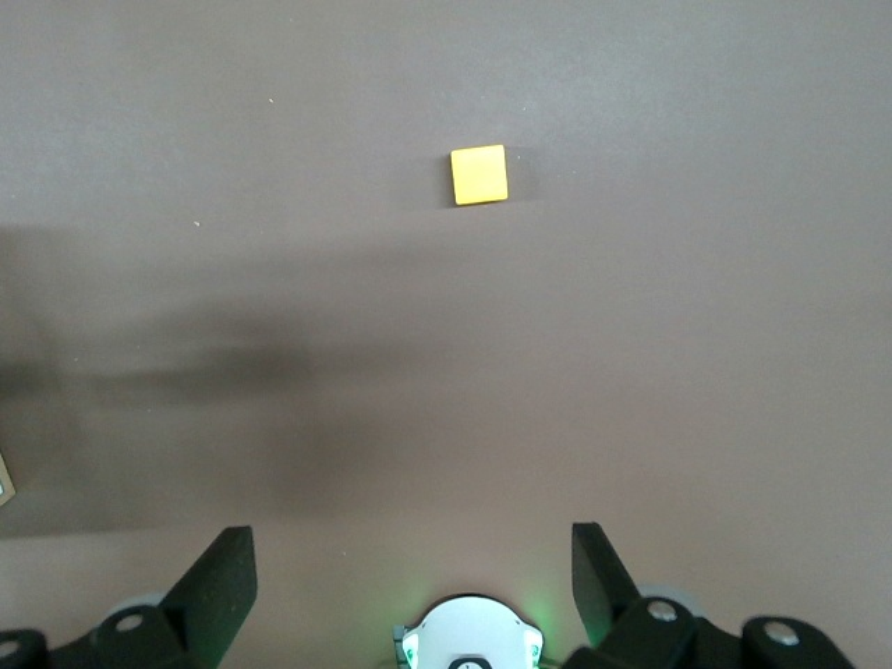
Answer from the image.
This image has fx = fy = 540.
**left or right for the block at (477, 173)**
My answer: right.

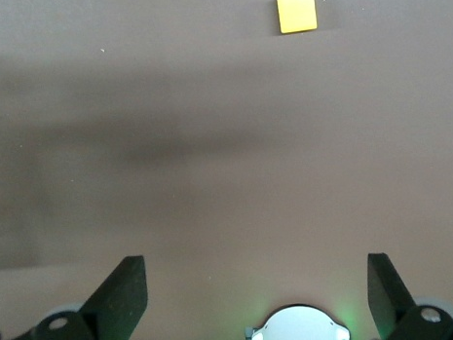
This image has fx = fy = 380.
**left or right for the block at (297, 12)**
My answer: right.

